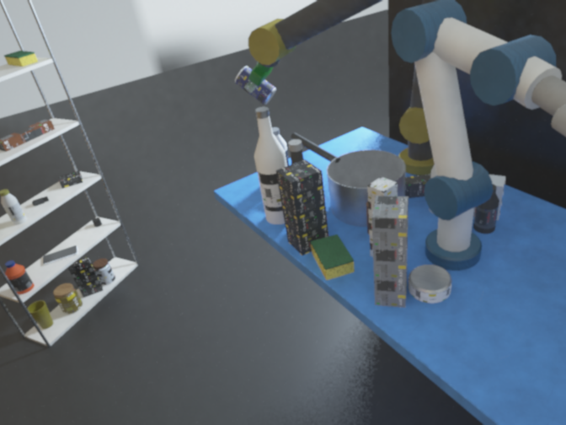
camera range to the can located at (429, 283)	895 millimeters
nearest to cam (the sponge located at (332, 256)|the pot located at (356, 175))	the sponge
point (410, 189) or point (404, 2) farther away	point (404, 2)
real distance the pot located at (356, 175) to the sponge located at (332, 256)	347 millimeters
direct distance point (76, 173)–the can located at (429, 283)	1709 millimeters
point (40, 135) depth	1864 millimeters
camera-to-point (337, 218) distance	1184 millimeters
